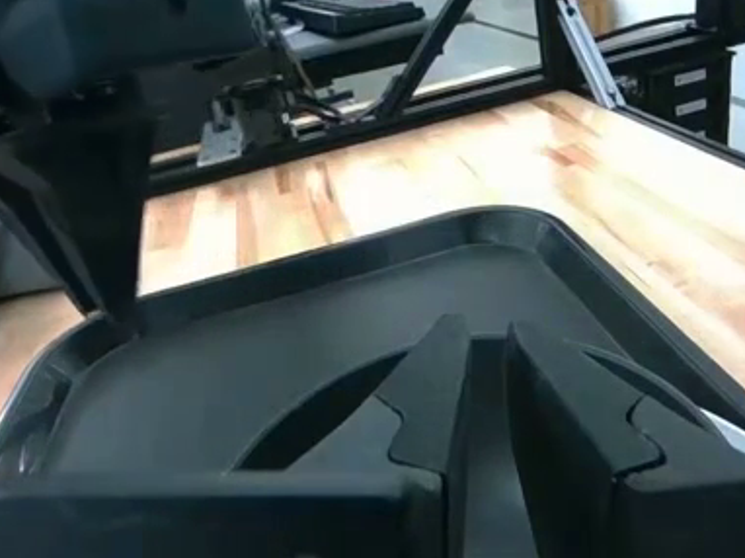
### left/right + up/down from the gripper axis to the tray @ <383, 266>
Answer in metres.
0.045 m left; 0.126 m down

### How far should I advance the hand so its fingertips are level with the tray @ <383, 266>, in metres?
0.332 m

